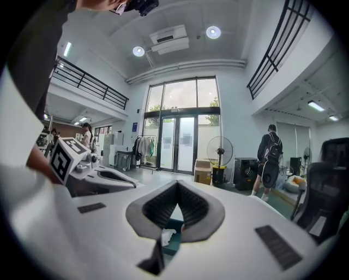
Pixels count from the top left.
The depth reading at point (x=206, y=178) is 2.23 m.
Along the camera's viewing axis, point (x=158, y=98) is 4.08 m out.
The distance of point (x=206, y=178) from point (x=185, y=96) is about 3.45 m.
